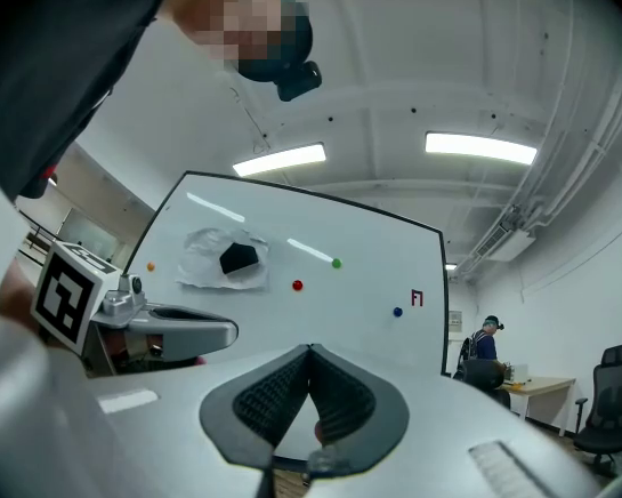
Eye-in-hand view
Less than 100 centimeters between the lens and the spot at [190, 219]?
yes
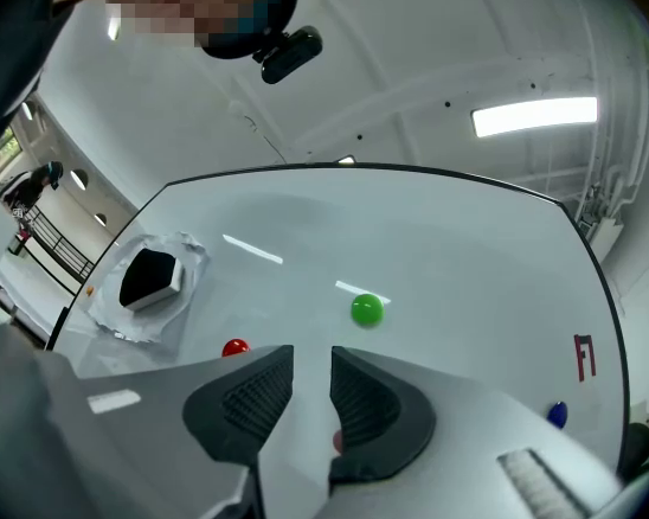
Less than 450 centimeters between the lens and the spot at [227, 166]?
yes
